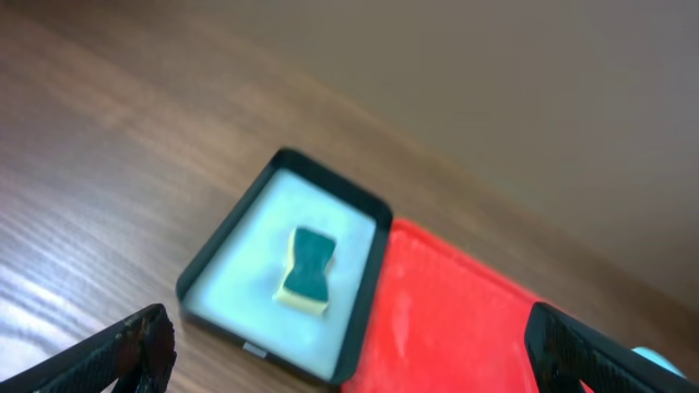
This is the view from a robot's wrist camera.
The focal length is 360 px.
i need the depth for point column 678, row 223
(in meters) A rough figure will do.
Somewhere near 0.72 m.

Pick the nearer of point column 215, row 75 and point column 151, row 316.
Point column 151, row 316 is in front.

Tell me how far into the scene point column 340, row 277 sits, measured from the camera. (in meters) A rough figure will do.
Estimated at 0.45 m.

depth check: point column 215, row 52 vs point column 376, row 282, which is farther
Farther: point column 215, row 52

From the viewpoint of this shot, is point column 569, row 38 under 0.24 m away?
No.

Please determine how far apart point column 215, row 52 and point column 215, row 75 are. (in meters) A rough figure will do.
Roughly 0.07 m in a straight line.

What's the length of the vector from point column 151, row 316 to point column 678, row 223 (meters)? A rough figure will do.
Somewhere around 0.96 m.

